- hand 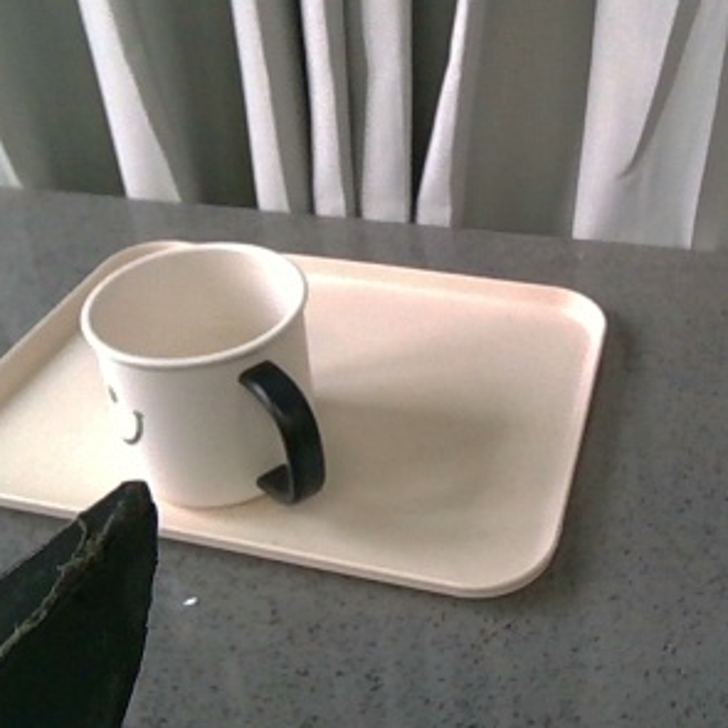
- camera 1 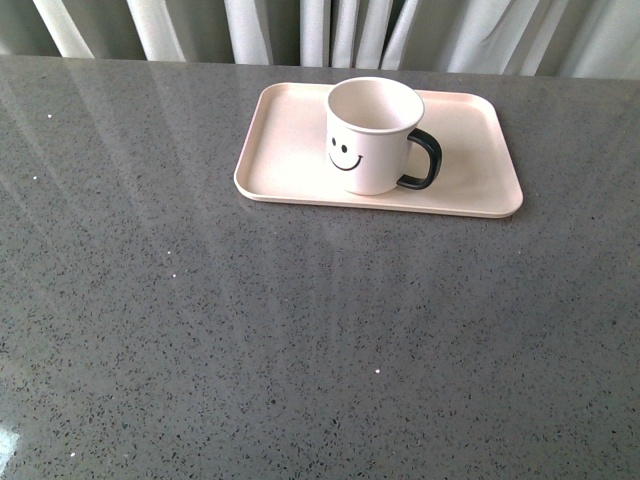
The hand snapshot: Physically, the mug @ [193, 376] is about 0.12 m in length.
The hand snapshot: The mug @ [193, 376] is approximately 0.08 m in width.
